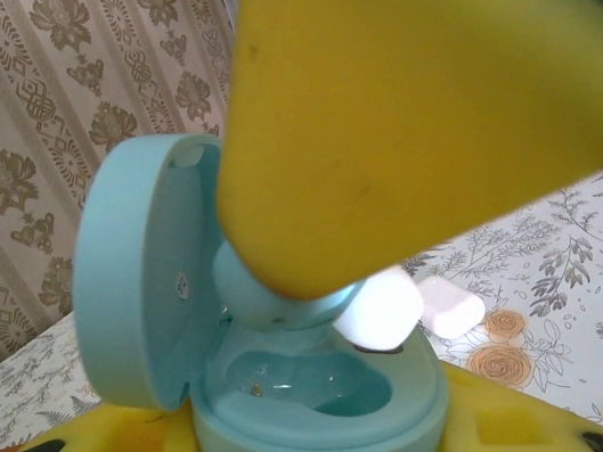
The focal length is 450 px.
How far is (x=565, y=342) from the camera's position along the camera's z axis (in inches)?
11.14

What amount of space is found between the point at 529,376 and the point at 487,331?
46 mm

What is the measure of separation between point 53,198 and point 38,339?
0.510 ft

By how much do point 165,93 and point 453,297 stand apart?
1.591 ft

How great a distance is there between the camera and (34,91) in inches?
19.17

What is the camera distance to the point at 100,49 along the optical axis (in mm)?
544

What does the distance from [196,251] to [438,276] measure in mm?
306

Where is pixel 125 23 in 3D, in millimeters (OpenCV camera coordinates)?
(-224, -259, 568)

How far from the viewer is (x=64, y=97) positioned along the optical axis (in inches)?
20.17

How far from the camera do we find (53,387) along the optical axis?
394mm

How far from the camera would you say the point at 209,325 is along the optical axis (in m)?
0.074

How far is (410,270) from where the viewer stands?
39.8cm

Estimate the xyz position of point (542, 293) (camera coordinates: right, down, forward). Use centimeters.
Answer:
(18.1, 5.1, 32.8)

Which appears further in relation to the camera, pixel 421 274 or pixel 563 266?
pixel 421 274

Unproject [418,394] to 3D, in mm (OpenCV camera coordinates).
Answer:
(16, 23, 59)

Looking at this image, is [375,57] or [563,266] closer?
[375,57]

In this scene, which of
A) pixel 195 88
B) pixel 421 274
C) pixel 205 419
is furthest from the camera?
pixel 195 88

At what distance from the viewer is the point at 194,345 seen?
2.64 inches

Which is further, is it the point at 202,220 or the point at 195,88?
the point at 195,88

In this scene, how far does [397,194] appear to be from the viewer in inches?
1.38

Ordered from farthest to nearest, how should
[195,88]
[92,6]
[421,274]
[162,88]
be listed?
1. [195,88]
2. [162,88]
3. [92,6]
4. [421,274]

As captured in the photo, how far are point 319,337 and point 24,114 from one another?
0.529m

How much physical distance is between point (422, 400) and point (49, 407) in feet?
1.333
